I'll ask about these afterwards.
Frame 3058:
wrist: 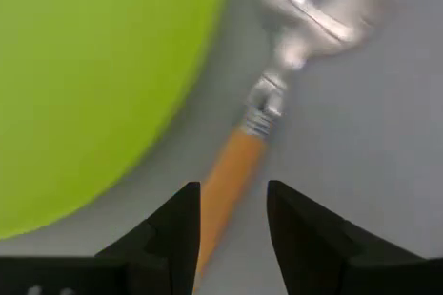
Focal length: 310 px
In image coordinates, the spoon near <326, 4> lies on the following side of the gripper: right.
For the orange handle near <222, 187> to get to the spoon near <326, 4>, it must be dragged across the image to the right.
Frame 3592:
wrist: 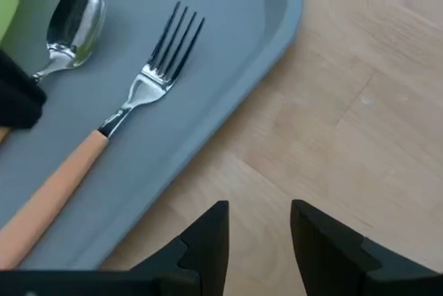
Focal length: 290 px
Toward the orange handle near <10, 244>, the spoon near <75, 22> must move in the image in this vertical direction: down.
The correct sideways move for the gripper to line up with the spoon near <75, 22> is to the left.
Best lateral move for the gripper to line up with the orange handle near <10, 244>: left.
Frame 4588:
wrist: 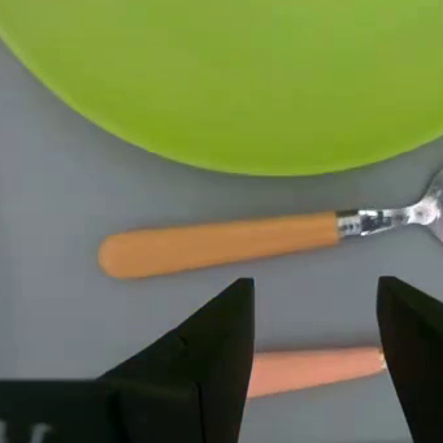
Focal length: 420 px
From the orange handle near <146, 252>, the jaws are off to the right as seen in the photo.
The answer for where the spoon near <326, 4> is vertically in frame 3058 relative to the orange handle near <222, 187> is up.
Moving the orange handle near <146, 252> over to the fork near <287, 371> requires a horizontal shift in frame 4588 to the right.
